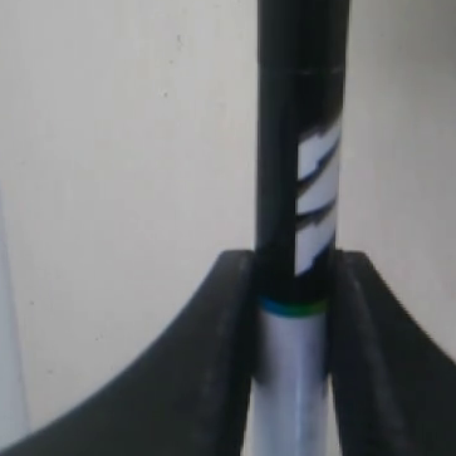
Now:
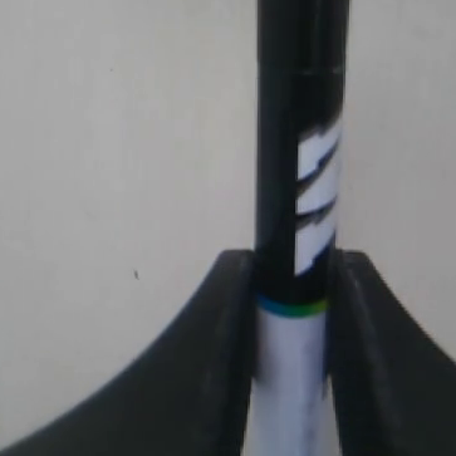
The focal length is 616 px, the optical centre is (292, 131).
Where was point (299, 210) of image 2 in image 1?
moved
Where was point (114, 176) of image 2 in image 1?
hidden
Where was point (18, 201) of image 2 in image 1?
hidden
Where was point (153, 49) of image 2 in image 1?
[346, 220]
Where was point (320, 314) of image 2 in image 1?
moved
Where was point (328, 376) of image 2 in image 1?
on the gripper
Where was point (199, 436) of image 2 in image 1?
on the gripper
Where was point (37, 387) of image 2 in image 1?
out of view
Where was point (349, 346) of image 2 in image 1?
on the gripper
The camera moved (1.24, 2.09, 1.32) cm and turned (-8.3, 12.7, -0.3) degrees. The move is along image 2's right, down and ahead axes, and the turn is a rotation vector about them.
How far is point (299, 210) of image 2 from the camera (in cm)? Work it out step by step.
Same point in image 1: it moved, so can't triangulate
Depth ≈ 9.5 cm
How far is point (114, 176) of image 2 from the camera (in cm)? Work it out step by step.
Same point in image 1: hidden, so can't triangulate
Depth ≈ 17.9 cm
